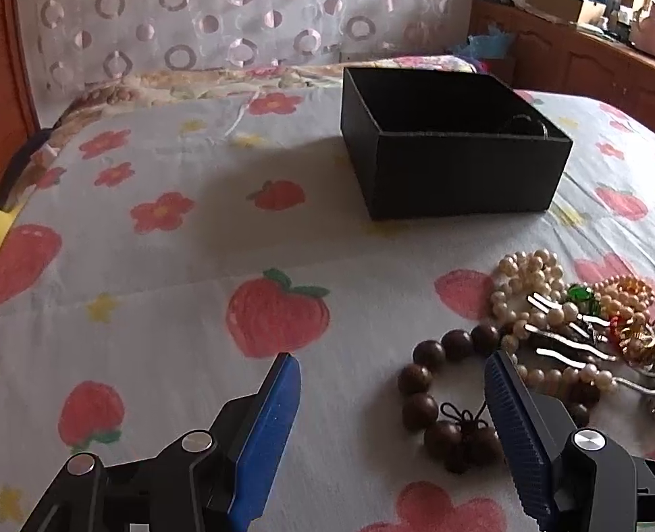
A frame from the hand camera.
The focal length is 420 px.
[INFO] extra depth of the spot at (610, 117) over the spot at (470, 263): 20 centimeters.
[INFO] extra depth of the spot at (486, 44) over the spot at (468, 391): 149 centimeters.
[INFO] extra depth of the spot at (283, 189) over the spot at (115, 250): 4 centimeters.
